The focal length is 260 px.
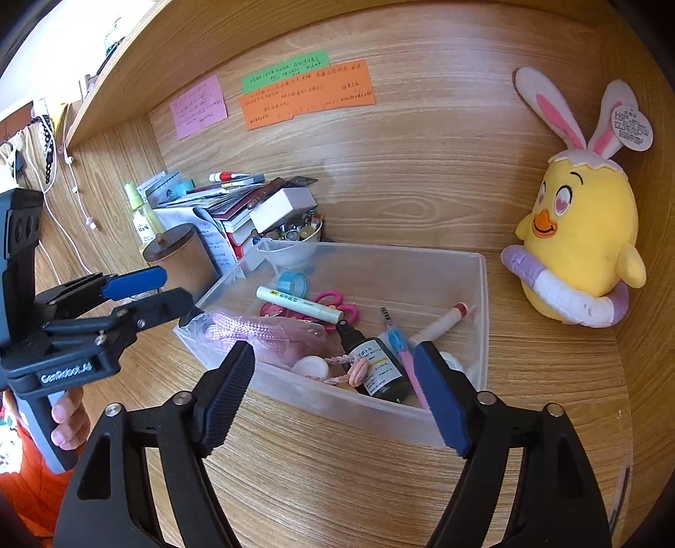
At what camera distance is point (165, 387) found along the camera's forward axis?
0.253 metres

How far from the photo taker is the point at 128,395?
246 millimetres

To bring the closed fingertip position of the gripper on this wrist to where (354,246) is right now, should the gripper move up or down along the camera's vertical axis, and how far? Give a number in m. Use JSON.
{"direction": "up", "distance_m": 0.071}

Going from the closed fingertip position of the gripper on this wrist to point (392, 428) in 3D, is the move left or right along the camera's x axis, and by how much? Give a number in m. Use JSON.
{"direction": "right", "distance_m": 0.040}

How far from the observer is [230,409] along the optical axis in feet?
0.245

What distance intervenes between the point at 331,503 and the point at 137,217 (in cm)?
44.4

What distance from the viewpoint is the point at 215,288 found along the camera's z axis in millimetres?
254

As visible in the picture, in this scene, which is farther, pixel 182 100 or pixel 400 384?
pixel 182 100

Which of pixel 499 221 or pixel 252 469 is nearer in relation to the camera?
pixel 252 469

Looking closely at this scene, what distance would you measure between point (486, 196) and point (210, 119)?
0.455 metres

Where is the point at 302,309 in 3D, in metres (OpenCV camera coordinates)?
(-0.033, 0.032, 0.280)

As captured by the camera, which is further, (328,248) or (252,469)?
(328,248)

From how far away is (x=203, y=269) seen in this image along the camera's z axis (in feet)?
1.136

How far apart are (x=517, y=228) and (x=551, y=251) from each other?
125 millimetres

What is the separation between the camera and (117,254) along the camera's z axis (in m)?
0.387

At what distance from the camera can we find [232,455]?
0.595 feet

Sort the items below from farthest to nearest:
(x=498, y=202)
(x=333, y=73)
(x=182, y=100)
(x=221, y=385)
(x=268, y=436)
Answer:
(x=182, y=100)
(x=498, y=202)
(x=333, y=73)
(x=268, y=436)
(x=221, y=385)

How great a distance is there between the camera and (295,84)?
281 mm

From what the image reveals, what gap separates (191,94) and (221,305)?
15.29 inches

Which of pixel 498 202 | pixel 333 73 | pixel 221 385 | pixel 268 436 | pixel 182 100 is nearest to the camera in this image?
pixel 221 385

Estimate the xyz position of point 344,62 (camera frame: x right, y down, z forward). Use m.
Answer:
(0.016, -0.273, 0.242)

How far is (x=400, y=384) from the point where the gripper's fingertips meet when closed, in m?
0.076

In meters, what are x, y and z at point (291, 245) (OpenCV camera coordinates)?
(-0.048, -0.041, 0.302)

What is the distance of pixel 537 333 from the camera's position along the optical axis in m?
0.207

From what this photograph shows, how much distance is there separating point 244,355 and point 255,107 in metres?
0.381

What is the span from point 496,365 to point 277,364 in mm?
194

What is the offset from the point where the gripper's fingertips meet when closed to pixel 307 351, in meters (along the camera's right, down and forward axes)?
(-0.021, 0.020, 0.072)
